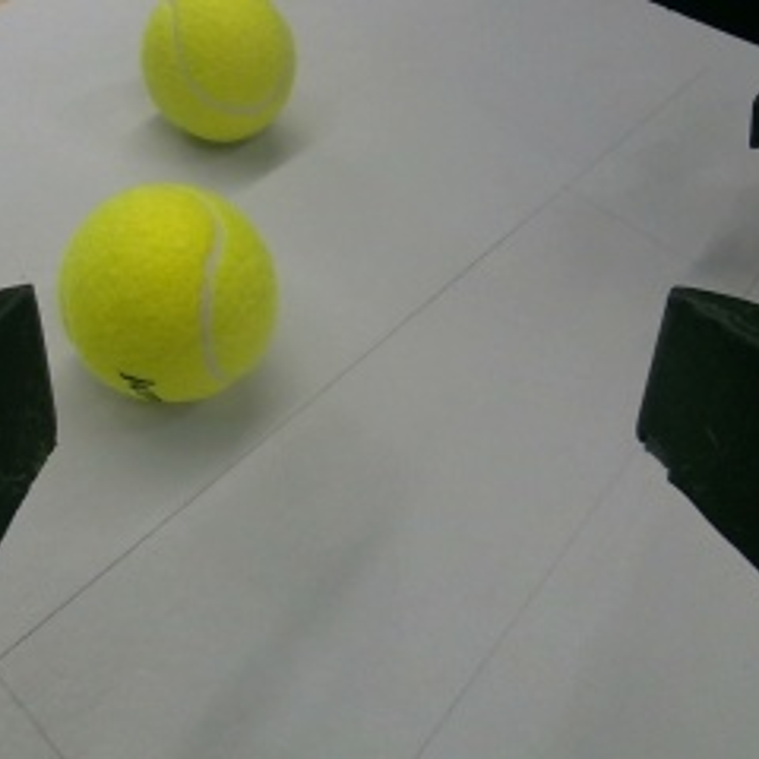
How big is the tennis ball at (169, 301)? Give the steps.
Real span ≈ 6.1 cm
Endpoints: (169, 185), (169, 400)
Span in pixels = 400 − 185 = 215 px
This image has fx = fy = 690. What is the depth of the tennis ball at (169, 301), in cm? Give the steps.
Distance from the camera = focal length × real span ÷ span in pixels = 690 × 6.1 ÷ 215 = 19.6 cm
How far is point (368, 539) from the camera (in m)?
0.206
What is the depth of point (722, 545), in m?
0.220
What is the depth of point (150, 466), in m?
0.213
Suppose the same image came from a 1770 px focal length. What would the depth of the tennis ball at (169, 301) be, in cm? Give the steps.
Distance from the camera = focal length × real span ÷ span in pixels = 1770 × 6.1 ÷ 215 = 50.2 cm
